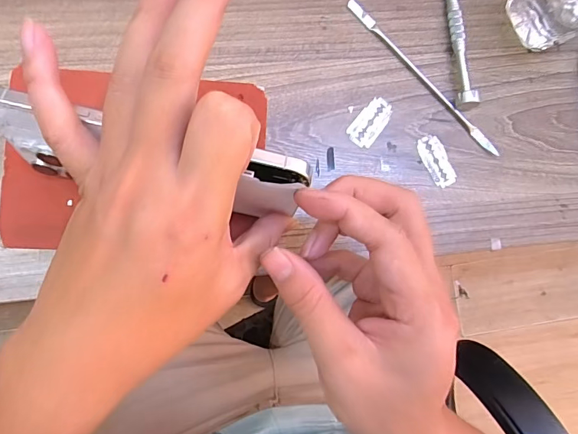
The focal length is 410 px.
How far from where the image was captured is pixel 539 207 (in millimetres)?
340

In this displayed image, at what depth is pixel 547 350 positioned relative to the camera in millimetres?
1151

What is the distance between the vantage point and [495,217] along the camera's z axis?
1.099 ft

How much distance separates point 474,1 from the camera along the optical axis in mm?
347

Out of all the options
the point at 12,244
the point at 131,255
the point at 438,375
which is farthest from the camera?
the point at 12,244

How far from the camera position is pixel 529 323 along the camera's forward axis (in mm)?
1137

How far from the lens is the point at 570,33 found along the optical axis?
33.7 cm

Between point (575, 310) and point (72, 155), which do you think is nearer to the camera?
point (72, 155)

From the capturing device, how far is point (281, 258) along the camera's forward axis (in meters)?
0.218

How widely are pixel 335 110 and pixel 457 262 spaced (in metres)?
0.908

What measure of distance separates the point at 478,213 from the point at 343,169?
0.115 m

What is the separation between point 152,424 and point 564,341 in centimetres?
117.2

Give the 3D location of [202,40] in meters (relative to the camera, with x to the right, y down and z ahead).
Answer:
(-0.034, -0.070, 0.163)

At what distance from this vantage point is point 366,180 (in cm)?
22.0

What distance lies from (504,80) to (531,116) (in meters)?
0.037

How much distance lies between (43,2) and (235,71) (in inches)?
5.82

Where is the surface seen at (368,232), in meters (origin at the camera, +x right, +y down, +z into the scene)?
(0.039, 0.008, 0.204)

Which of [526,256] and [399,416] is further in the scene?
[526,256]

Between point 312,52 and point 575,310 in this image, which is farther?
point 575,310

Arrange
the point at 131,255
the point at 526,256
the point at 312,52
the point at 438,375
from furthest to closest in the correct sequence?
the point at 526,256
the point at 312,52
the point at 438,375
the point at 131,255

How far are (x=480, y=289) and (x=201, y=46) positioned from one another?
3.701ft

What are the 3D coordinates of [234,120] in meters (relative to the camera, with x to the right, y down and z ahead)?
(-0.020, -0.036, 0.154)

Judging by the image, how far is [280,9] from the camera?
32.6cm
